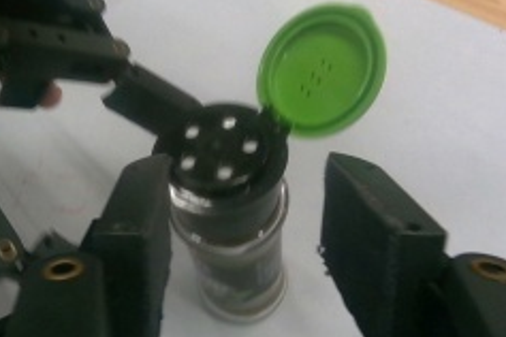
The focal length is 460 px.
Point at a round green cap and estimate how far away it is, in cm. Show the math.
Position in the image: (321, 71)
Edges: (277, 118), (370, 18)
Apparent size = sqrt((370 - 277)^2 + (118 - 18)^2) = 137 px
Real size: about 3.8 cm
Distance from the camera = focal length * real size / apparent size = 460 * 3.8 / 137 = 12.8 cm
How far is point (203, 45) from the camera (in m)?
0.323
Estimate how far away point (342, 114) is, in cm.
13.0
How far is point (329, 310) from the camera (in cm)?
20.7
